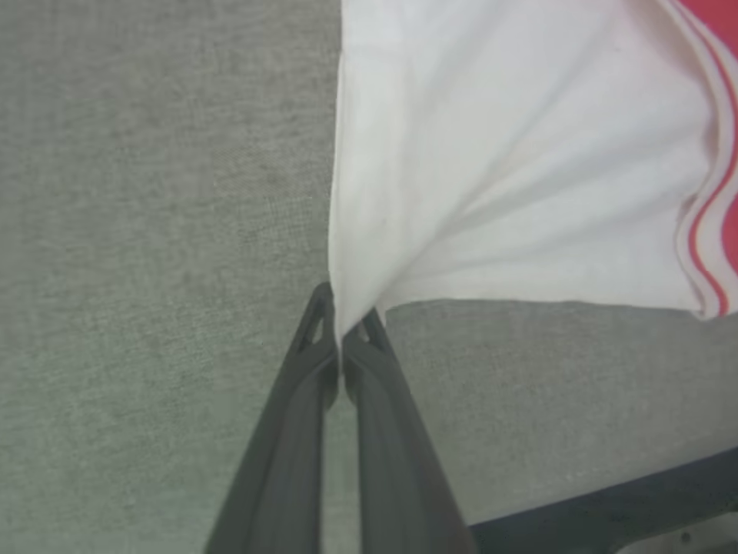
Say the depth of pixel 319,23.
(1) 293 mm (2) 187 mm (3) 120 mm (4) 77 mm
(3)
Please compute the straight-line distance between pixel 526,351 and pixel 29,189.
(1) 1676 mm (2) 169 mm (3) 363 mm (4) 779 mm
(2)
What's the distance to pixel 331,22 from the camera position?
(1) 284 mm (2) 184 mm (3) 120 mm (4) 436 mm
(3)
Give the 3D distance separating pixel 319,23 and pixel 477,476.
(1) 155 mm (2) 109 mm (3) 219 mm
(1)
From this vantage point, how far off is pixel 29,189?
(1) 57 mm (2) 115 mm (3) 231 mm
(2)
